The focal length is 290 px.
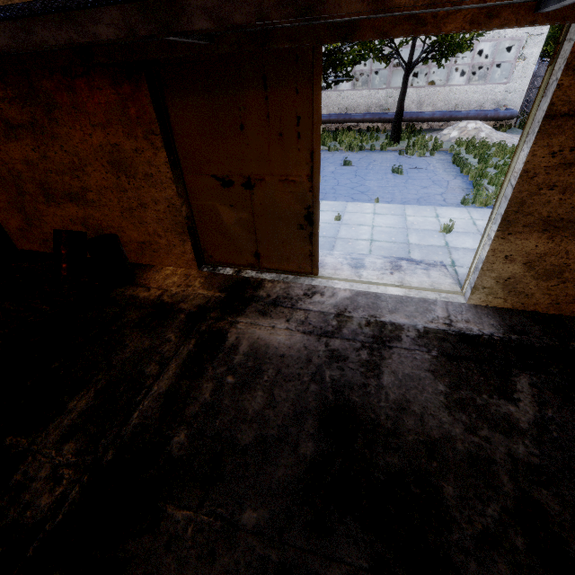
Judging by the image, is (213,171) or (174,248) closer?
(213,171)

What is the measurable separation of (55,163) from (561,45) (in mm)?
8445

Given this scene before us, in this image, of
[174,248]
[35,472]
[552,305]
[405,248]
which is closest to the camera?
[35,472]

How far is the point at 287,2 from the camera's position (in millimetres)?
1783

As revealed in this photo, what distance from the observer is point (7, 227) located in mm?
7648

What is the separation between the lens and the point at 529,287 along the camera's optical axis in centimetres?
482

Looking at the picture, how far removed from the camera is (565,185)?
12.7 feet

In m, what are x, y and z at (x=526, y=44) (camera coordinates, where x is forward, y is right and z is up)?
(18.61, 15.44, 15.73)

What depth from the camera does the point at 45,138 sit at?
224 inches

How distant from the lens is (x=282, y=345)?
4.69 m

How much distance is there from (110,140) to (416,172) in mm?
12536

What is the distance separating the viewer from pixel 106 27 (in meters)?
2.13

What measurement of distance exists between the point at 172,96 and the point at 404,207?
26.5 feet

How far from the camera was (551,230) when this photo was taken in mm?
4238

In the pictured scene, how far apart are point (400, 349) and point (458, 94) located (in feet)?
81.0

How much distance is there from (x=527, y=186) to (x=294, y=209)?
3.53m

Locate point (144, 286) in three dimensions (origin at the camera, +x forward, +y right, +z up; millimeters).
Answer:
(6258, -3119, 29)

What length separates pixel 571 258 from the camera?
4.38 metres

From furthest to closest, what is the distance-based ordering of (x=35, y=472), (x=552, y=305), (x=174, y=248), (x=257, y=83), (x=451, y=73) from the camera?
1. (x=451, y=73)
2. (x=174, y=248)
3. (x=552, y=305)
4. (x=257, y=83)
5. (x=35, y=472)

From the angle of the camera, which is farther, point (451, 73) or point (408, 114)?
point (451, 73)

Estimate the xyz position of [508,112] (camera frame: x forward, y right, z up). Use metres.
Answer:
(19.20, 14.73, 11.67)

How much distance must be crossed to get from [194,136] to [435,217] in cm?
768
